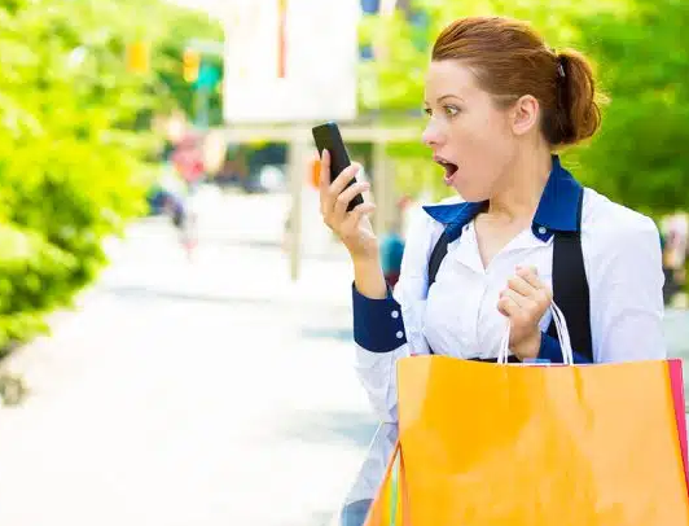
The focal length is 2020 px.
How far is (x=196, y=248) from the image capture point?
2035 inches

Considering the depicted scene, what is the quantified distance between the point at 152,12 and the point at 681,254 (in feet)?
55.6

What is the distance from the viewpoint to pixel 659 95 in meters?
17.8

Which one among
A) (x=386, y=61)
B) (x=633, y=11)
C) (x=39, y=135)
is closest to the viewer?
(x=39, y=135)

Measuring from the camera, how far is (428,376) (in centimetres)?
290

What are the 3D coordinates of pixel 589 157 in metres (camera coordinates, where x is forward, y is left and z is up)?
(17.67, -2.14, 0.92)

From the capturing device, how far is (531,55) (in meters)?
3.22

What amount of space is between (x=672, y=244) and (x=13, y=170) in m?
25.3

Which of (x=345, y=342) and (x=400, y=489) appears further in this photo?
(x=345, y=342)

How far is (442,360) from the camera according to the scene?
9.54 feet

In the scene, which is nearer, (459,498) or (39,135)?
(459,498)

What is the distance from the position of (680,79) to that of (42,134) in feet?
16.9

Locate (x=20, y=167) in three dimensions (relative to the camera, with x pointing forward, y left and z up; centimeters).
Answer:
(1802, 289, 85)

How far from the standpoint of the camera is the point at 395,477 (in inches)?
117

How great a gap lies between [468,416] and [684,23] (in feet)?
46.2

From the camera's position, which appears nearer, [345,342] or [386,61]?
[345,342]

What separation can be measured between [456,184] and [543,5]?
80.8ft

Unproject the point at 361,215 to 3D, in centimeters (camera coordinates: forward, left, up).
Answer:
(315, -3, 7)

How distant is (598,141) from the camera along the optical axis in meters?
17.5

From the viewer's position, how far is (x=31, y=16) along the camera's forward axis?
18.6 meters

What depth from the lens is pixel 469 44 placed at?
125 inches

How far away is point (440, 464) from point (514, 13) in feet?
88.6

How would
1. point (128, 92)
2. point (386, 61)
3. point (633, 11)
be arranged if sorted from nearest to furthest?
point (633, 11) → point (128, 92) → point (386, 61)
